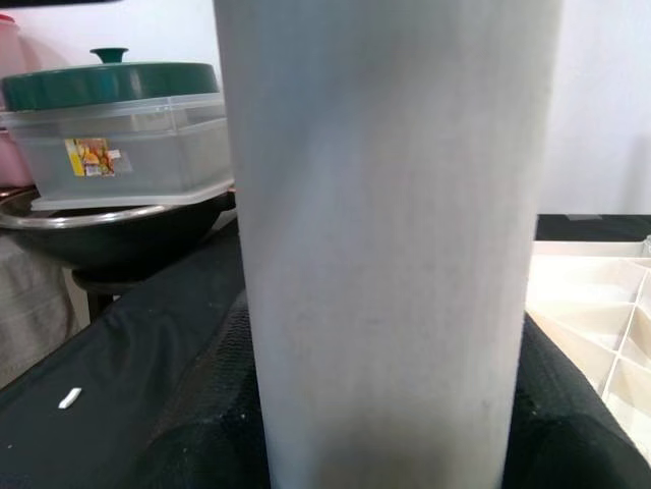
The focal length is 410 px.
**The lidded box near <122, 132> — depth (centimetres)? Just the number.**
54.1

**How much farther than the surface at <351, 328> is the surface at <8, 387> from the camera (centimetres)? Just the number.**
28.6

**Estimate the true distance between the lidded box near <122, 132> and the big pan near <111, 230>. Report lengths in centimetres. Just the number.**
13.0

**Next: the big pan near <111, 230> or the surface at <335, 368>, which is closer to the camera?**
surface at <335, 368>

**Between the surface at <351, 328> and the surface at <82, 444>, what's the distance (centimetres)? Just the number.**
30.3

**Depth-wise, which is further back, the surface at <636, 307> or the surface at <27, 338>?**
surface at <27, 338>

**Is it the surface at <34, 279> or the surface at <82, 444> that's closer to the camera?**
surface at <82, 444>

